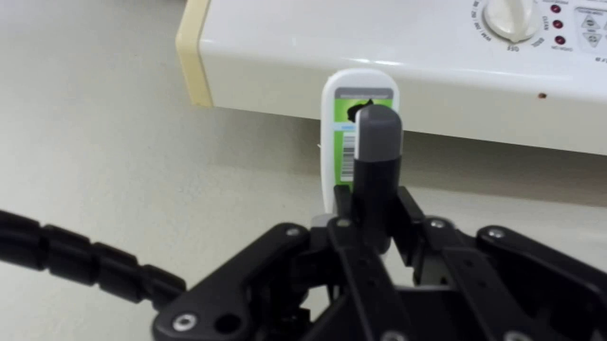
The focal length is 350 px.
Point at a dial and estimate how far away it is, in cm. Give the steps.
Position in the image: (513, 19)
Edge pixels: (485, 21), (541, 21)
Size in pixels = 541 - 485 = 56 px
True size: about 4.8 cm
Depth = focal length * true size / size in pixels = 350 * 4.8 / 56 = 30.0 cm
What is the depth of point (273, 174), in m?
0.48
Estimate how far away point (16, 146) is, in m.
0.50
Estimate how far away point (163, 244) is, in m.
0.43
